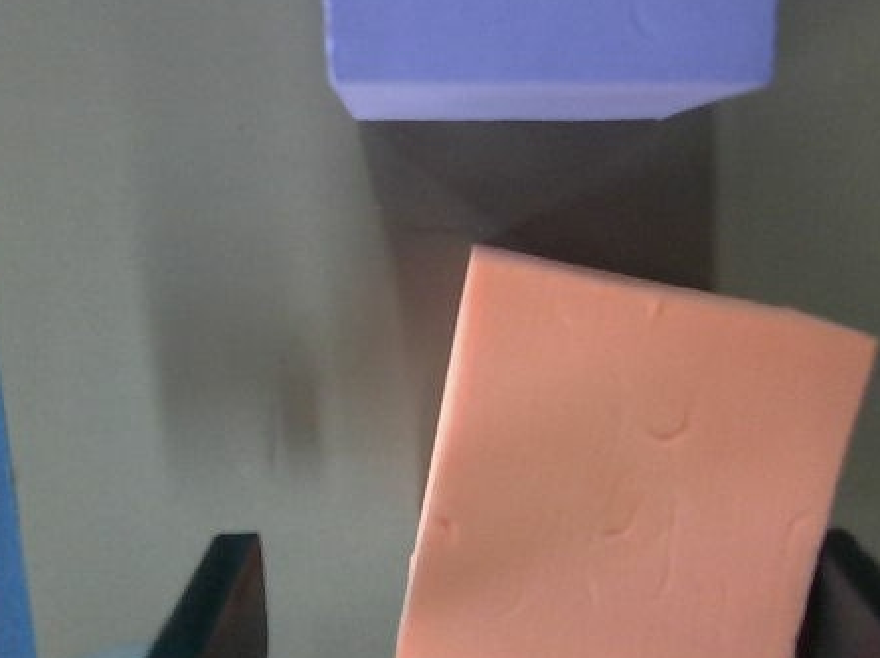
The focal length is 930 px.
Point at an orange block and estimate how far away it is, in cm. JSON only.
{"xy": [641, 443], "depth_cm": 13.7}
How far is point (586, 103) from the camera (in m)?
0.159
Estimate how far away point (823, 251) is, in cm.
19.6
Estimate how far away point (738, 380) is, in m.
0.136
